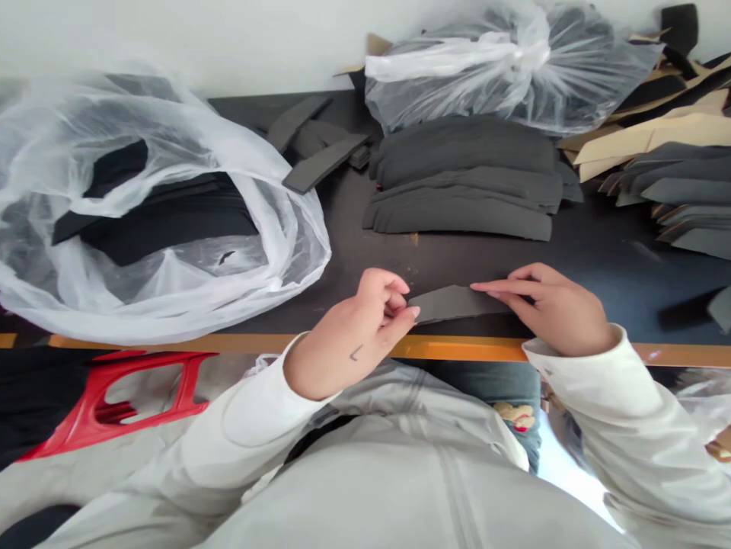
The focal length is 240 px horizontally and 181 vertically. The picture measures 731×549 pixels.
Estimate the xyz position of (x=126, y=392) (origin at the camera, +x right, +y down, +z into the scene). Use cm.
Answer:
(-102.6, 67.7, 114.2)

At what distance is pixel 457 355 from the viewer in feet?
0.857

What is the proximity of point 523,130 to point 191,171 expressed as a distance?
1.368ft

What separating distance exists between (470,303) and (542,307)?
69mm

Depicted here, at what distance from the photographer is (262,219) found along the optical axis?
30.8 centimetres

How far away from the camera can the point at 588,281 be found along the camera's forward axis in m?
0.266

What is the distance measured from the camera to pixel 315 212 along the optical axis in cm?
32.3

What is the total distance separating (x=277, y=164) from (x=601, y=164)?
42.8 cm

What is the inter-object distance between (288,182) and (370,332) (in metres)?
0.271

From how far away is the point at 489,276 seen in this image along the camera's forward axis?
0.935 ft

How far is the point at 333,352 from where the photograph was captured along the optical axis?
0.164 m

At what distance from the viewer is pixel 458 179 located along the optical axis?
28.1 centimetres

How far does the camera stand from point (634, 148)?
0.914ft

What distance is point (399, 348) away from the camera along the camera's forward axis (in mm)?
266

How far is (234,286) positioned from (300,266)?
0.083 metres

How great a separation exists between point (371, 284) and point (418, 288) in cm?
11.7

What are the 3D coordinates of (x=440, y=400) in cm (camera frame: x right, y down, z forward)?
(9.8, 21.7, 30.9)

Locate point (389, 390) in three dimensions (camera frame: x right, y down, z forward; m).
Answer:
(0.033, 0.199, 0.314)
